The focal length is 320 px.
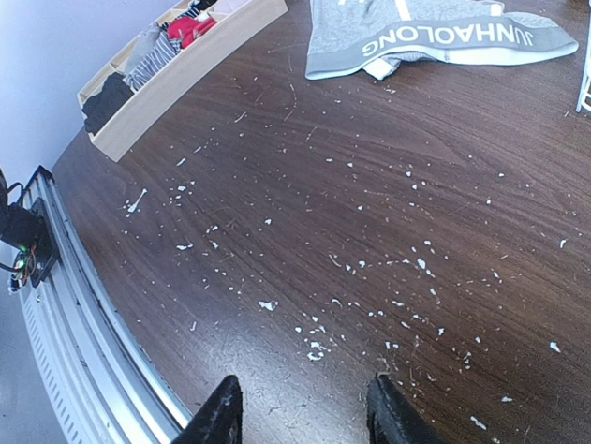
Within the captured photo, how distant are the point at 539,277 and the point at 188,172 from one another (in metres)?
0.319

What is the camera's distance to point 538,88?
0.212 m

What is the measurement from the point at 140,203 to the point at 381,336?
280 mm

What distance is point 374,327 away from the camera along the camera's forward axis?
18.7 cm

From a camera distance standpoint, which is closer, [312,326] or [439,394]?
[439,394]

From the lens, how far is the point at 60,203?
420 mm

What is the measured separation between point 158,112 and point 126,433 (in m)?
0.378

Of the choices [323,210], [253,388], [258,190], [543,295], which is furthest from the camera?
[258,190]

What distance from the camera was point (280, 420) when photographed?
17.9 centimetres

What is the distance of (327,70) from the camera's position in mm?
300

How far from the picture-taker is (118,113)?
13.70 inches

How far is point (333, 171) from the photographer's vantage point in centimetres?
24.9

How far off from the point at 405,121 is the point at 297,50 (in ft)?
0.604

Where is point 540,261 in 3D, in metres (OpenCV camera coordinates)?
(0.158, 0.026, 0.162)

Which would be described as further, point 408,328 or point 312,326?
point 312,326

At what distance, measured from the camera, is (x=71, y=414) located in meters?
0.230

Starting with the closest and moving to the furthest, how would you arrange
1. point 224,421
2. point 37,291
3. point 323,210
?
point 224,421 → point 323,210 → point 37,291

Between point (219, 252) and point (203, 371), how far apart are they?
96 millimetres

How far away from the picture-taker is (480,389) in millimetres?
146

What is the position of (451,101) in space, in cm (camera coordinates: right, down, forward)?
(13.5, -10.4, 23.9)

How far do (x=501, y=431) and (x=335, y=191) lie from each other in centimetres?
20.2

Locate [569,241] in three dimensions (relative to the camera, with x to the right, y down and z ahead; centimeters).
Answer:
(18.4, 1.3, 15.7)

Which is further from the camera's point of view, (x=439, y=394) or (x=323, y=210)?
(x=323, y=210)
